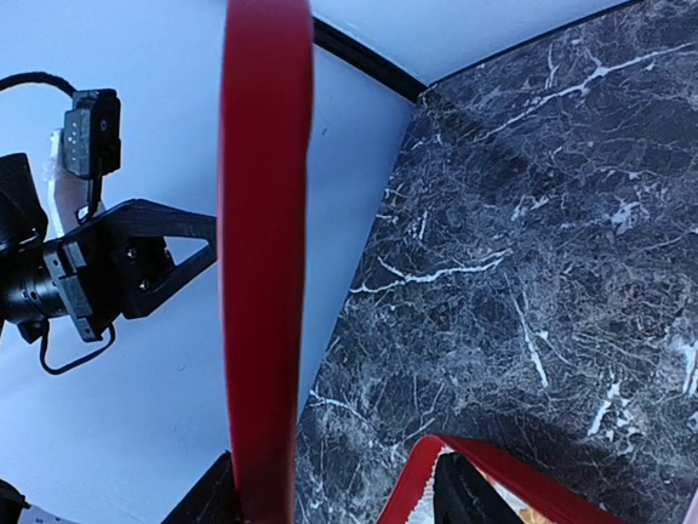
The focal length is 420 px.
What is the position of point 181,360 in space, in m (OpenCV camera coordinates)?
(-0.245, 0.144, 0.562)

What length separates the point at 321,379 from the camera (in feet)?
1.897

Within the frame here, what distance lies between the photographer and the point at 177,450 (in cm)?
56.4

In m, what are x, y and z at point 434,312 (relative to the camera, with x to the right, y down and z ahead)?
(0.089, 0.052, 0.427)

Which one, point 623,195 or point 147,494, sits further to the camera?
point 147,494

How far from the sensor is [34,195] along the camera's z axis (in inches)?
9.50

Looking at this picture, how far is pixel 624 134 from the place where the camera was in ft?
0.934

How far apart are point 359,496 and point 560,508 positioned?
0.269m

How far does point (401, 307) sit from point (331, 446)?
19.9cm

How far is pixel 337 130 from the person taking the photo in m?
0.646

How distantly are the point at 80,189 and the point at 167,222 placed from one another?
6.9 centimetres

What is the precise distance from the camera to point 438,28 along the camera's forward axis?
521mm

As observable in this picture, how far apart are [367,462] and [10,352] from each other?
20.22 inches

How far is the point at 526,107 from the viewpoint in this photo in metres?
0.407

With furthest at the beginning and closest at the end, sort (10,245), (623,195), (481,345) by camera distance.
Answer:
(481,345) > (623,195) > (10,245)

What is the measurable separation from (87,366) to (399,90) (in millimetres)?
668

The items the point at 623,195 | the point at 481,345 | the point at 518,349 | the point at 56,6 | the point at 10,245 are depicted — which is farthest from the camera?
the point at 56,6

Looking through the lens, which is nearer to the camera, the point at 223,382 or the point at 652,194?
the point at 652,194

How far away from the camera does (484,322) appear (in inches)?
14.21

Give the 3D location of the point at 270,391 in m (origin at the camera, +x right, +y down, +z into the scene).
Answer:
(-0.012, 0.020, 0.063)

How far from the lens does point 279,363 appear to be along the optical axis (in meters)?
0.062

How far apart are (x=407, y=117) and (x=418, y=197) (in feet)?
0.780

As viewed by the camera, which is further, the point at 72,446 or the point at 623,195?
the point at 72,446
